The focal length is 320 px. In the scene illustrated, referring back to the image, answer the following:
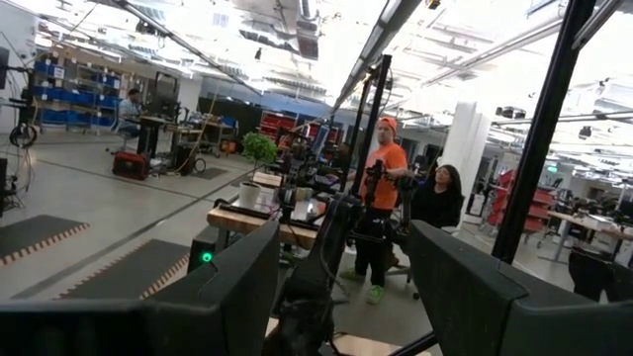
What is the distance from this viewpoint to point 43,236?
2804mm

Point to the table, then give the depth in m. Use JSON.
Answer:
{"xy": [297, 233], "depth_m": 1.746}

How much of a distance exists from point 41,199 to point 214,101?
3250mm

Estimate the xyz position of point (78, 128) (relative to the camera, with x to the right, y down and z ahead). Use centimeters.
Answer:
(-444.8, -97.7, 587.5)

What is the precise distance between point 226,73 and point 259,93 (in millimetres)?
670

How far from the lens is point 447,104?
555.5cm

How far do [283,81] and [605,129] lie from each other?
206.67 inches

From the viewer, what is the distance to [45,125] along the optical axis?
566.0cm

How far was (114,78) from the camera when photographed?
5766mm

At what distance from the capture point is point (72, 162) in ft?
16.74

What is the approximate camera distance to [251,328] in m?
0.07

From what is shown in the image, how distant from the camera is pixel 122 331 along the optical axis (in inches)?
1.40

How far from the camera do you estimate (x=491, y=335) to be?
0.06 m

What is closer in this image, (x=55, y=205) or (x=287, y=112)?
(x=55, y=205)

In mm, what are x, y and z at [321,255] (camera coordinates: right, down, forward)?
(6, 142, 606)

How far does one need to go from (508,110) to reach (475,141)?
1051mm

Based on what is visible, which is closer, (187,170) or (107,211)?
(107,211)

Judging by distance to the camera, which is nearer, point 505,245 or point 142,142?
point 505,245
